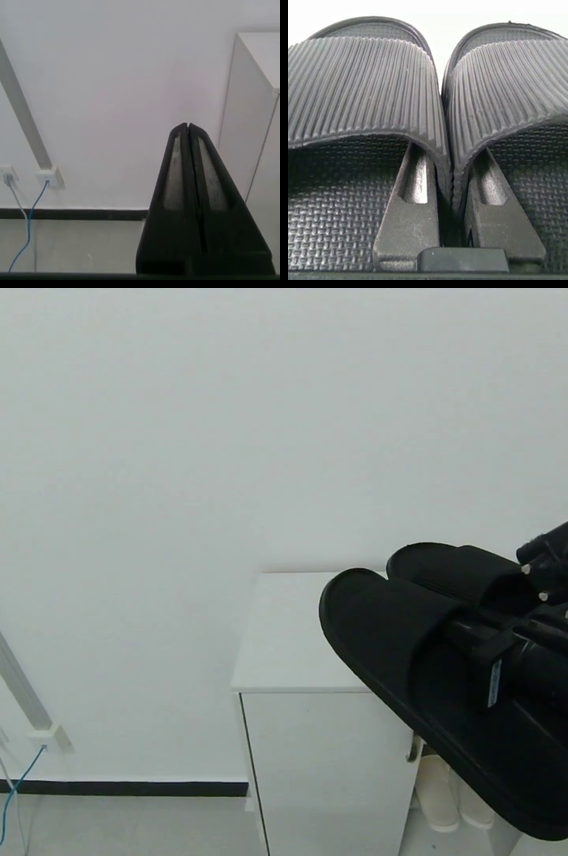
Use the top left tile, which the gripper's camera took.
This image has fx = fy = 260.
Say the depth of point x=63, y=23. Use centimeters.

65.5 centimeters

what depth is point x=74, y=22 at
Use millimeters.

651 millimeters

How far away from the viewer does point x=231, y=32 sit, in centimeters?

61.8 centimeters

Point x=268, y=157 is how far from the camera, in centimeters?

46.4 centimeters

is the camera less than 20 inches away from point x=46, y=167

no

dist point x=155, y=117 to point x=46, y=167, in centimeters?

46.4 centimeters

